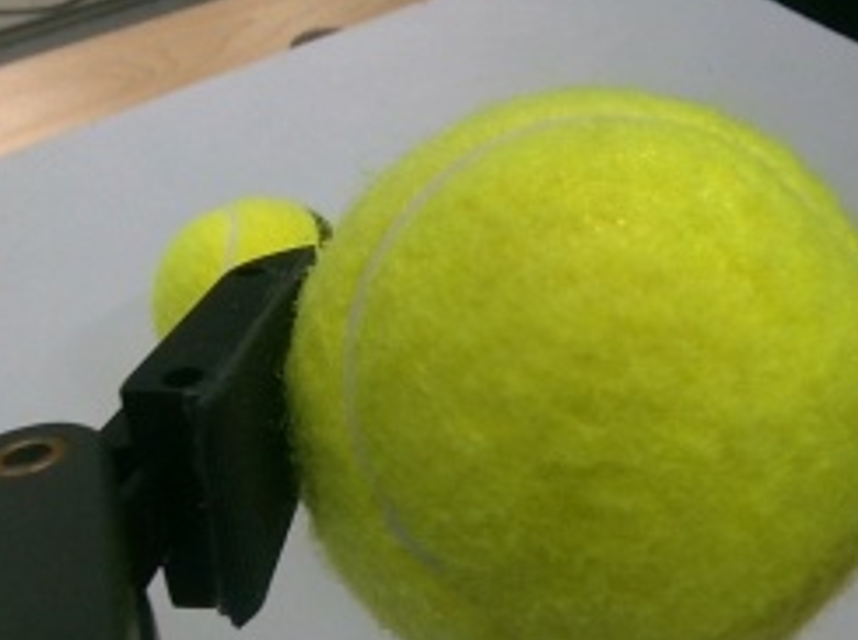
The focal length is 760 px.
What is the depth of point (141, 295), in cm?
27.8
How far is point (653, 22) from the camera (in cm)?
46.8
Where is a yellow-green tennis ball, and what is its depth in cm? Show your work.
Position in the image: (253, 229)
Opposite edges: (156, 290), (300, 203)
Apparent size = sqrt((300 - 156)**2 + (290 - 203)**2) = 168 px
Actual size ~ 4.8 cm
Depth = focal length * actual size / apparent size = 760 * 4.8 / 168 = 21.7 cm
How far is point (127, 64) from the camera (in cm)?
40.6
